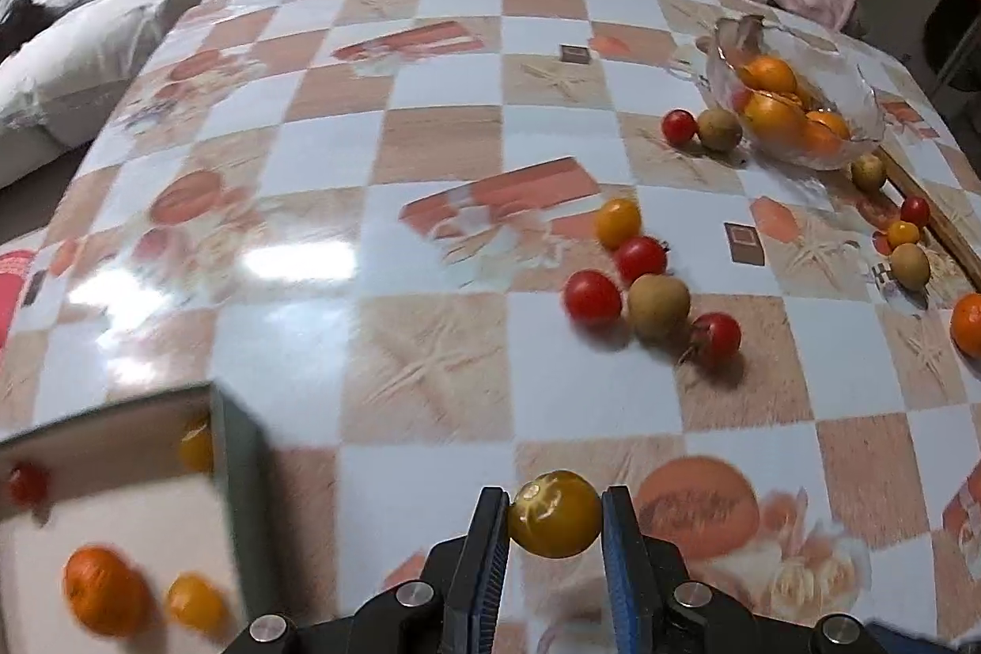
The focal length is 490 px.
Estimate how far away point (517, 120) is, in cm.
24.0
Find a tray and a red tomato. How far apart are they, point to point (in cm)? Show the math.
Tray: pixel (144, 479), depth ≈ 14.5 cm
Red tomato: pixel (592, 301), depth ≈ 18.3 cm
Offset in the image plane ≈ 19.7 cm
Depth offset = 18.3 - 14.5 = 3.8 cm
Distance = √(offset in the image plane² + depth offset²) = √(19.7² + 3.8²) = 20.1 cm
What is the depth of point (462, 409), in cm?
17.8
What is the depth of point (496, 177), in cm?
22.2
